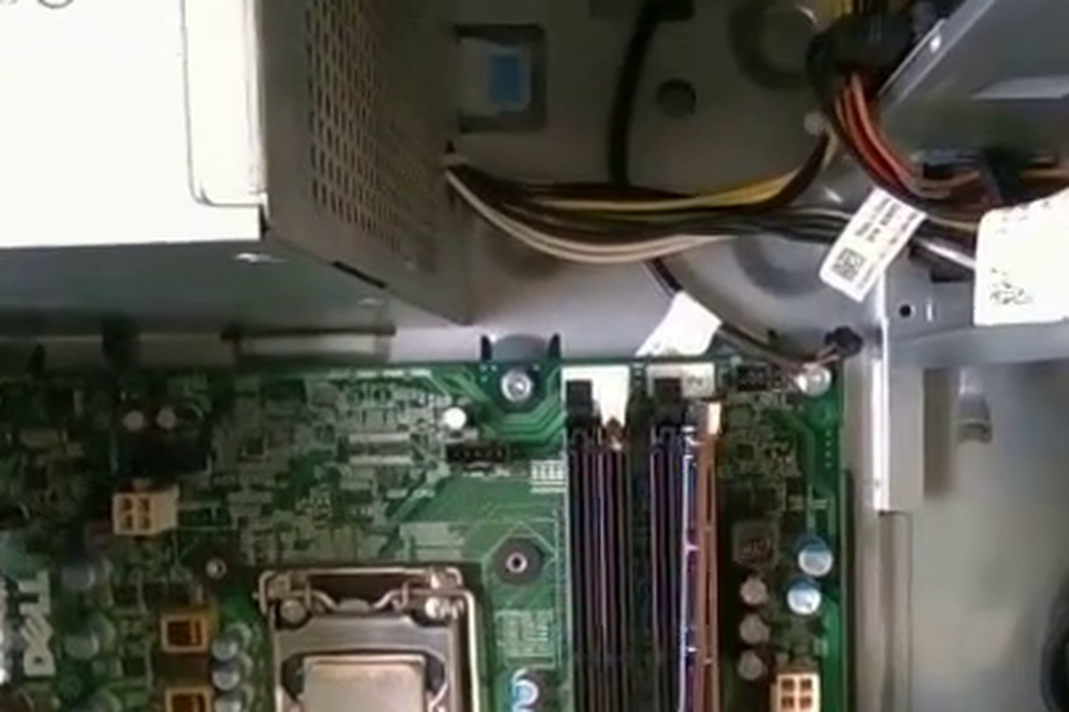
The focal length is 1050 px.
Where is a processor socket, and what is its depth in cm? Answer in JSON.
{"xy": [374, 641], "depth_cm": 25.6}
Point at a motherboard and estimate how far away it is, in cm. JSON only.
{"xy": [220, 647], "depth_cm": 25.3}
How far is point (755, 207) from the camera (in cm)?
25.2
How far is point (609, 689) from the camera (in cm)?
25.6
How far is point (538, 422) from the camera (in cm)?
25.7
